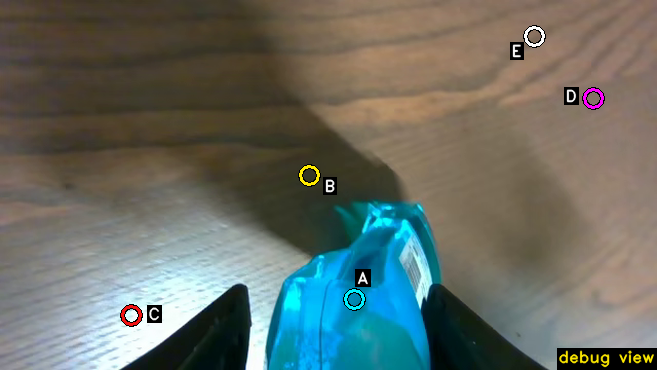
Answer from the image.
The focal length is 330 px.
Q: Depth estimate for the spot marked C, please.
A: around 14.2 cm
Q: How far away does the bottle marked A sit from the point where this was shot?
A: around 7.8 cm
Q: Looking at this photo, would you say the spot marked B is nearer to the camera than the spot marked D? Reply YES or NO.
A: YES
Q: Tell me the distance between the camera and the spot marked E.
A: around 22.8 cm
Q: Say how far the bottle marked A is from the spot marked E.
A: around 24.0 cm
